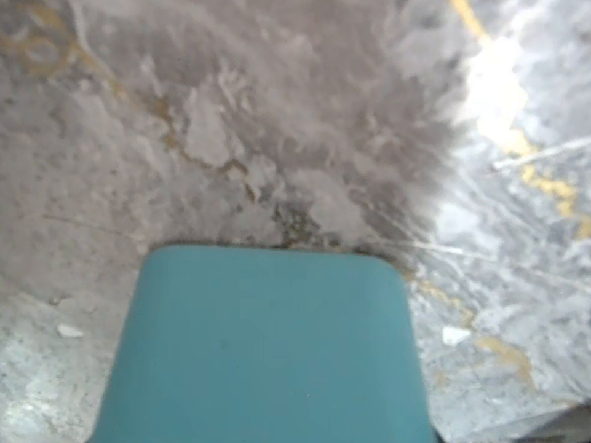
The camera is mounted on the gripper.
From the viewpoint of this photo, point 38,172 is 2.5 inches away.
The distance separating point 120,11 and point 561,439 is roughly 5.5 inches.
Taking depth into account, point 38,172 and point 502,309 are 3.3 inches apart.
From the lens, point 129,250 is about 3.0 inches away.
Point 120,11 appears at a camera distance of 1.8 inches.
